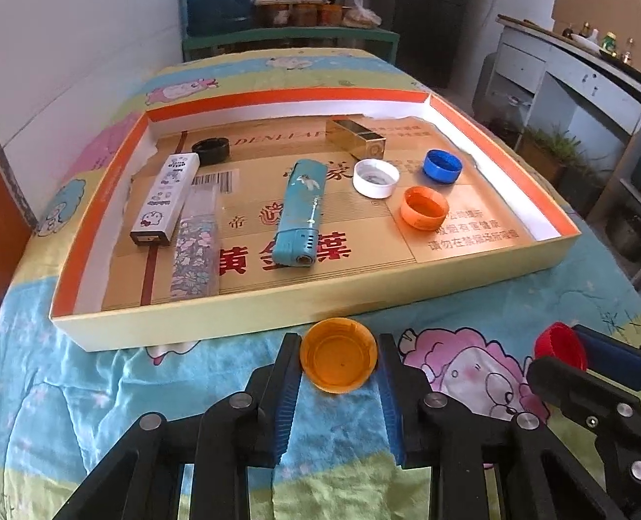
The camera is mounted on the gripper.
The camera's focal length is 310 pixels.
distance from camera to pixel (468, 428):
6.2 cm
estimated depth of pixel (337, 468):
9.7 cm
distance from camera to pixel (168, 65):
64.4 cm
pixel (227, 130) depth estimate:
25.8 cm
